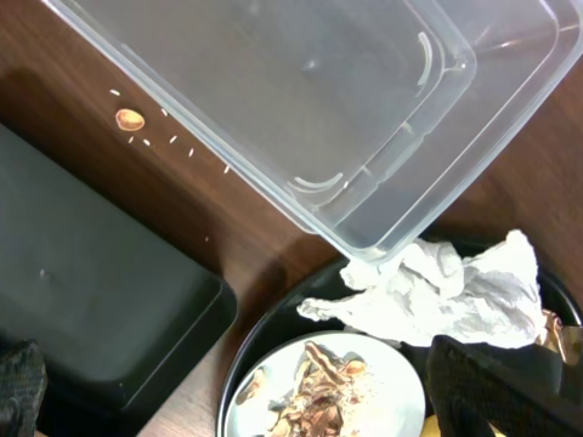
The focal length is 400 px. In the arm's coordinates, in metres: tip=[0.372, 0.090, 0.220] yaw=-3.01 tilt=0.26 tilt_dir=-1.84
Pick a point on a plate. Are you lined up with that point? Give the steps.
Plate: pixel (396, 419)
Where the gripper would land: (209, 199)
Offset right in the picture ≈ 0.174 m
Offset up in the picture ≈ -0.209 m
Picture right, in the arm's axes = (cos(yaw), sin(yaw)) = (cos(-3.01), sin(-3.01)) = (-0.991, -0.131)
Picture up, in the arm's axes = (-sin(yaw), cos(yaw)) = (0.131, -0.991)
Move = offset right × picture right + offset up × picture up = 0.174 × (-0.991, -0.131) + (-0.209) × (0.131, -0.991) = (-0.200, 0.184) m
Goal = tip + move = (0.372, 0.090) + (-0.200, 0.184) = (0.172, 0.274) m
Distance to move = √((-0.200)² + 0.184²) = 0.272 m
Lined up (within 0.02 m)? 0.272 ≥ 0.02, so no
